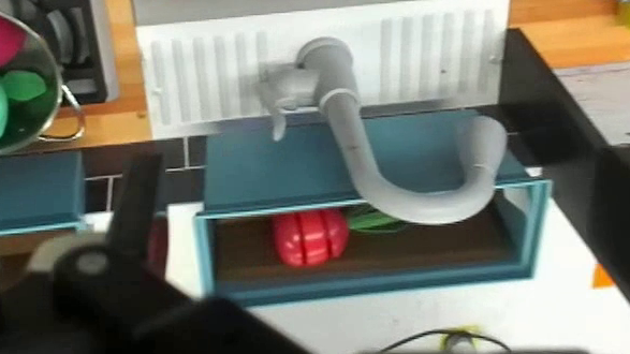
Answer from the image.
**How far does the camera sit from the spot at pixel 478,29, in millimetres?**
Approximately 651 millimetres.

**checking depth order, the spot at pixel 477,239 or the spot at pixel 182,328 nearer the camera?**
The spot at pixel 182,328.

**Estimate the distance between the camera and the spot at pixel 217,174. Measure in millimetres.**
Approximately 598 millimetres.

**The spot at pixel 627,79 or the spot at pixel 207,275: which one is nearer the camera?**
The spot at pixel 207,275.

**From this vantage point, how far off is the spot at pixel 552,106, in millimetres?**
Approximately 586 millimetres.

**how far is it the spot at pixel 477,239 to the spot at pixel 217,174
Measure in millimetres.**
Approximately 210 millimetres.

